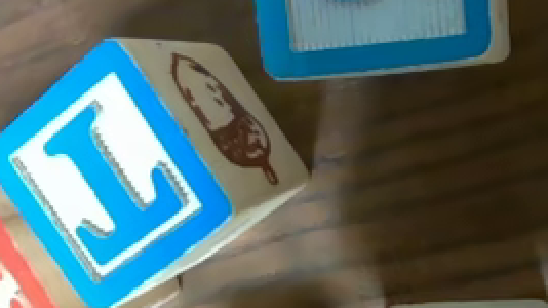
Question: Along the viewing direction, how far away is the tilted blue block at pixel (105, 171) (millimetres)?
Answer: It's about 102 mm away.

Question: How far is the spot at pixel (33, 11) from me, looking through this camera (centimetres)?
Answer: Approximately 14 cm.

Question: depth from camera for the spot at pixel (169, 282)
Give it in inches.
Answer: Roughly 5 in from the viewpoint.

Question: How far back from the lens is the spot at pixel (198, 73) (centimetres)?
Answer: 11 cm, roughly.

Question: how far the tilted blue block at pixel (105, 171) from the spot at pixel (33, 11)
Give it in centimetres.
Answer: Around 5 cm.

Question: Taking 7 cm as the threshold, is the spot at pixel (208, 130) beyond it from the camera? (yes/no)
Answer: yes

